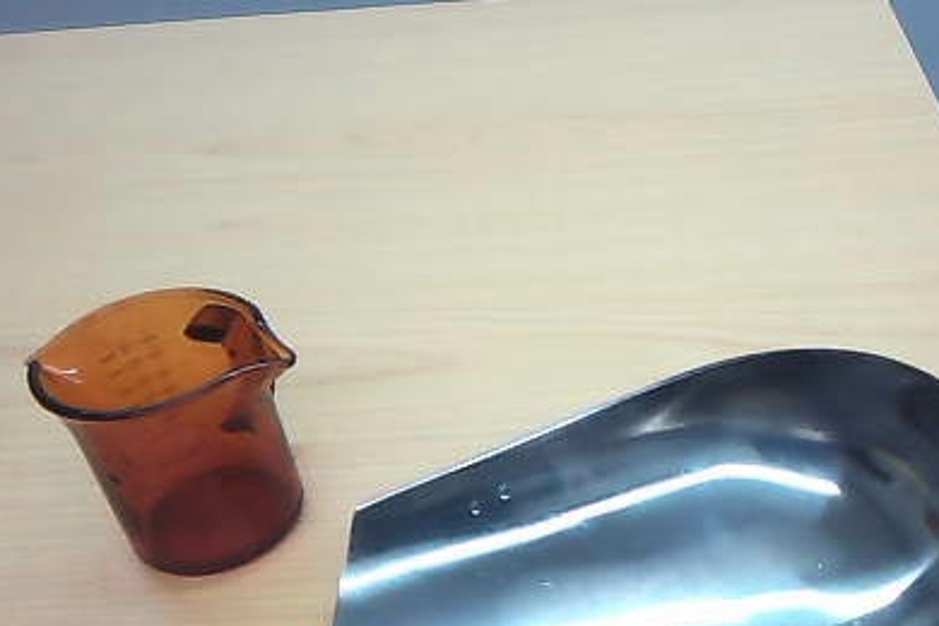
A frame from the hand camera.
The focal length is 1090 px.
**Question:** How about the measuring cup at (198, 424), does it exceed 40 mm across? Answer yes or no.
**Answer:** Yes

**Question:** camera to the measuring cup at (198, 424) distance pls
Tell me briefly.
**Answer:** 281 mm, roughly.

